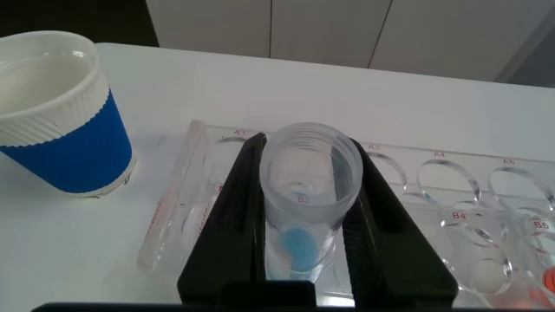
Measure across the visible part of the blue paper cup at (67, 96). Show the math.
Actual span ≈ 10.3 cm
Edge pixels: (67, 33), (67, 192)
Span in the image = 192 - 33 = 159 px
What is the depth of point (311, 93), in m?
0.276
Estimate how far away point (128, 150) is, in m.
0.208
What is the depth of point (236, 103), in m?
0.266
